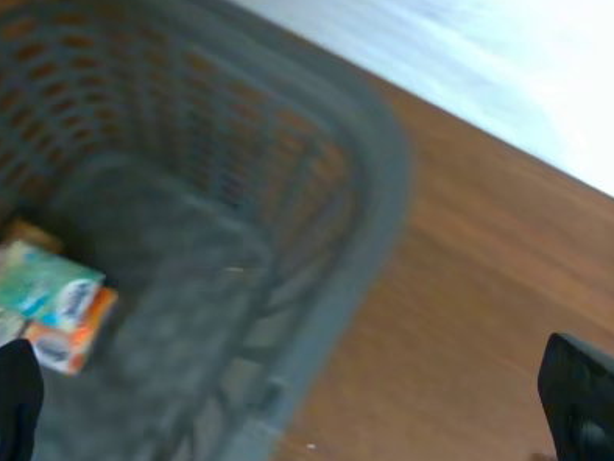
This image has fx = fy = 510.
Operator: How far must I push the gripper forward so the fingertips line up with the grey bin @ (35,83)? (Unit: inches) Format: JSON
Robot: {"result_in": 11.8}
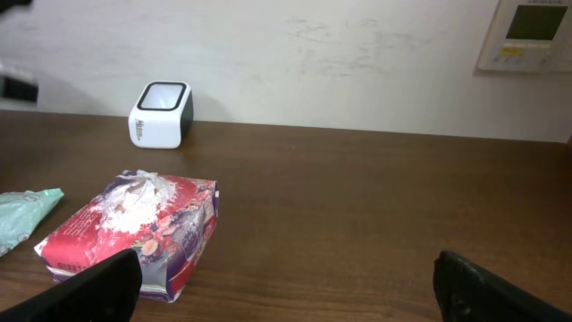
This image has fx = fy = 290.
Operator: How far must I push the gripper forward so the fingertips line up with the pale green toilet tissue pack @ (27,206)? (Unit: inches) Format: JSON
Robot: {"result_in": 8.0}
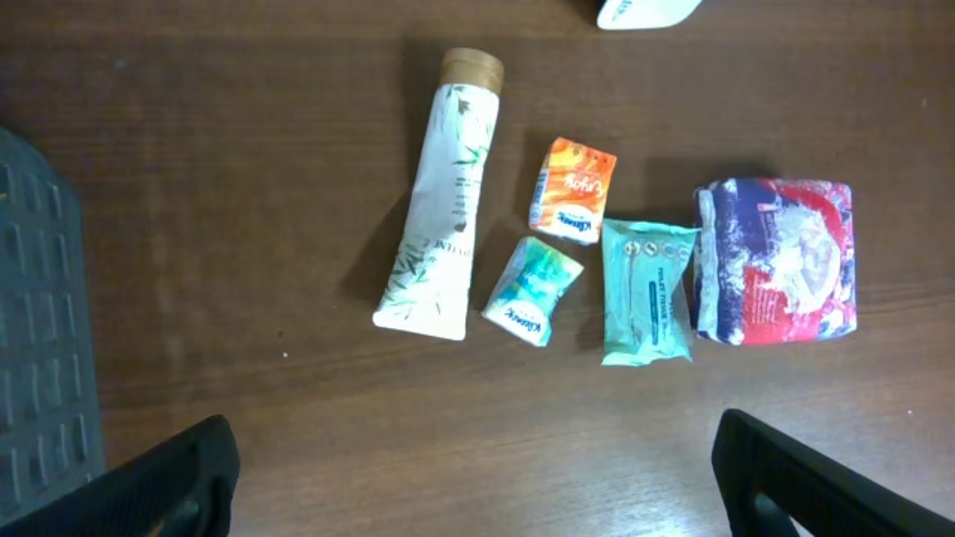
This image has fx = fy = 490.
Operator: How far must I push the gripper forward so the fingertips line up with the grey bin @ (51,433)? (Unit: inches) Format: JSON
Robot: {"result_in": 4.9}
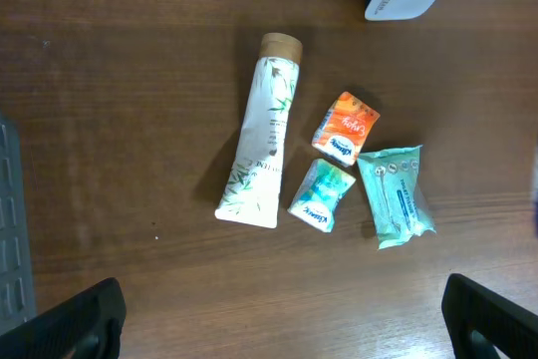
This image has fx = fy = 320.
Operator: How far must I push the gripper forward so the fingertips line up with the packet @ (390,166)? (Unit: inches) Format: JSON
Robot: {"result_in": 11.2}
